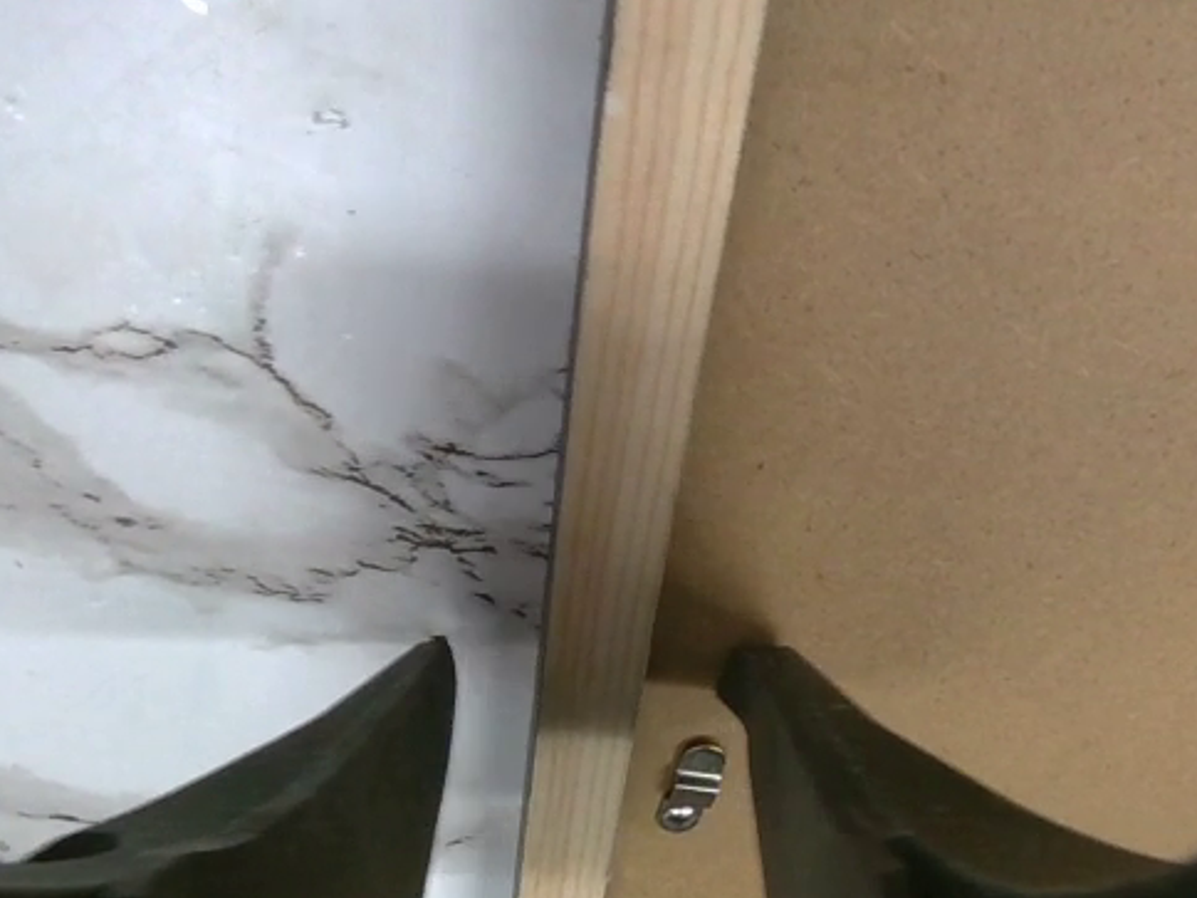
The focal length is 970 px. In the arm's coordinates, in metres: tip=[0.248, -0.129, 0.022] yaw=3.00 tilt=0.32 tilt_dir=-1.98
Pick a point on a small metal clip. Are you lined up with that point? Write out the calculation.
Small metal clip: pixel (701, 760)
Where the gripper would land: (608, 670)
Error right in the picture ~ 0.016 m
Error up in the picture ~ -0.027 m
Picture right, in the arm's axes = (cos(yaw), sin(yaw)) = (cos(3.00), sin(3.00)) = (-0.990, 0.141)
Picture up, in the arm's axes = (-sin(yaw), cos(yaw)) = (-0.141, -0.990)
Move = error right * picture right + error up * picture up = 0.016 * (-0.990, 0.141) + (-0.027) * (-0.141, -0.990) = (-0.012, 0.029) m
New position = tip + move = (0.248, -0.129) + (-0.012, 0.029) = (0.236, -0.100) m
Distance to move = sqrt((-0.012)**2 + 0.029**2) = 0.031 m
Lined up (within 0.02 m)? 0.031 >= 0.02, so no
